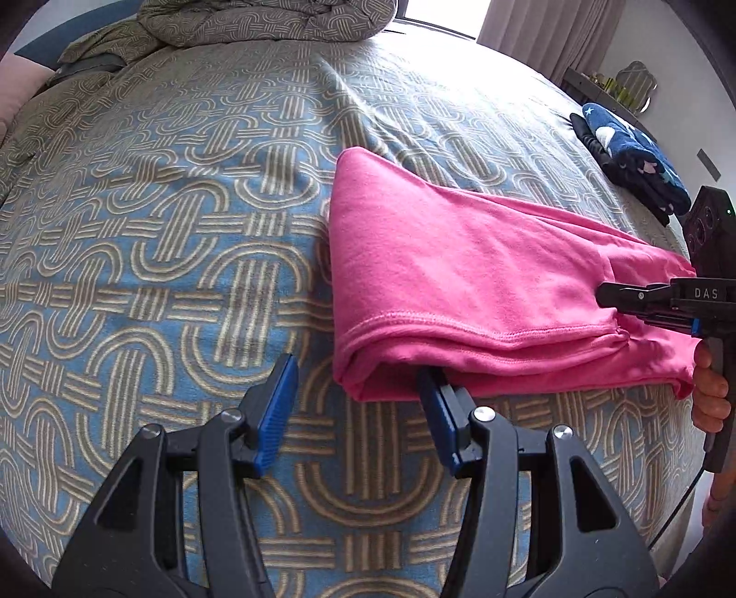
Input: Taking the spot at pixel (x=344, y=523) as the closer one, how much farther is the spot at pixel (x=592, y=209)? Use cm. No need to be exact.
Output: 14 centimetres
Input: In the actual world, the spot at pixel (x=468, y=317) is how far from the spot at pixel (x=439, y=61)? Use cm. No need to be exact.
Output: 59 centimetres
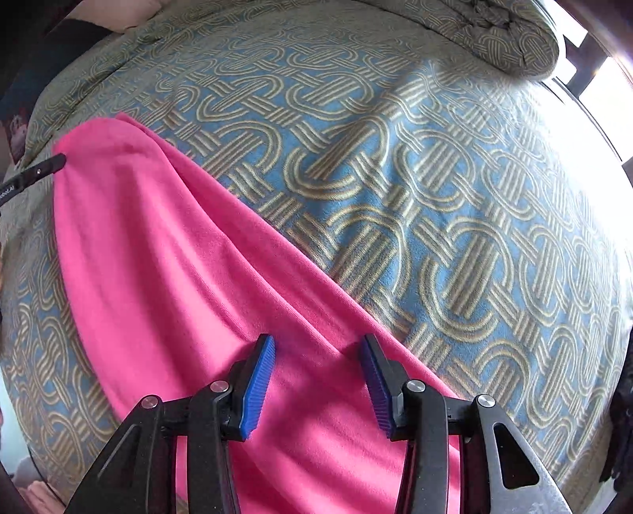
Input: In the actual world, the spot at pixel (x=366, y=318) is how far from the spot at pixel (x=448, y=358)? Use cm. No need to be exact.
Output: 5 centimetres
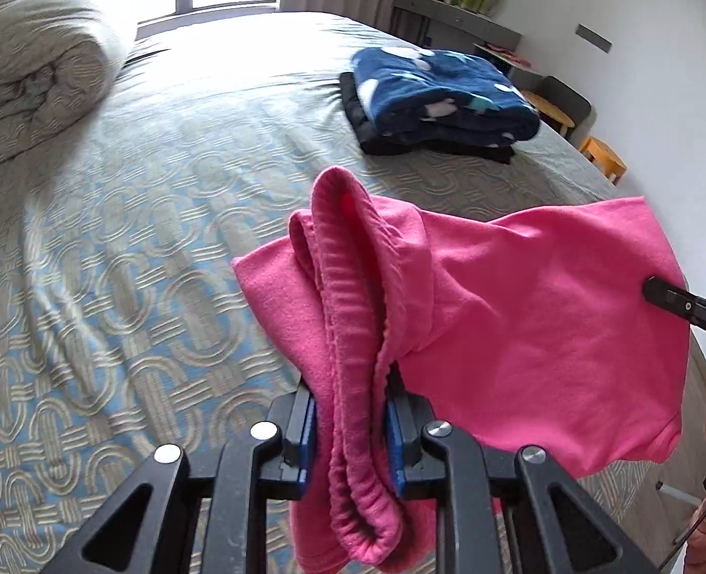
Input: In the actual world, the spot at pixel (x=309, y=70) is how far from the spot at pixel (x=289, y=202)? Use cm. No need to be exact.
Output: 39 centimetres
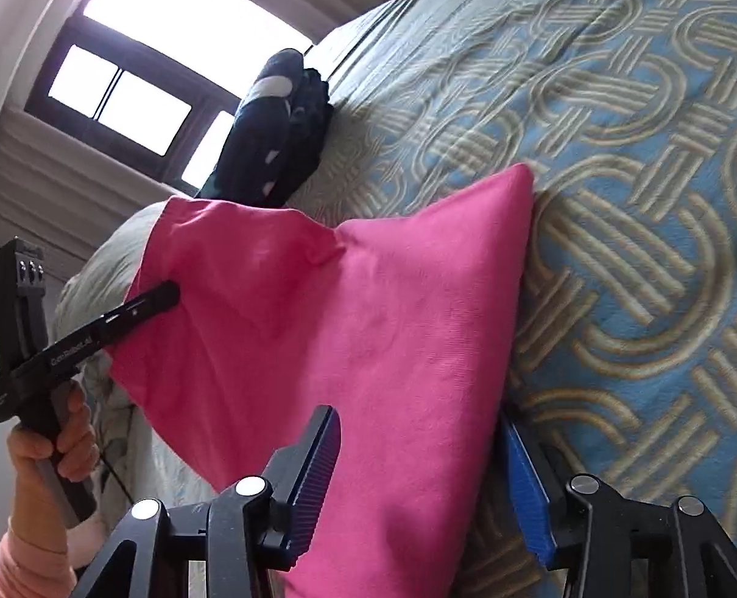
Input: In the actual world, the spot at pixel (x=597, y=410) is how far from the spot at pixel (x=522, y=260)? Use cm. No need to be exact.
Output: 6 centimetres
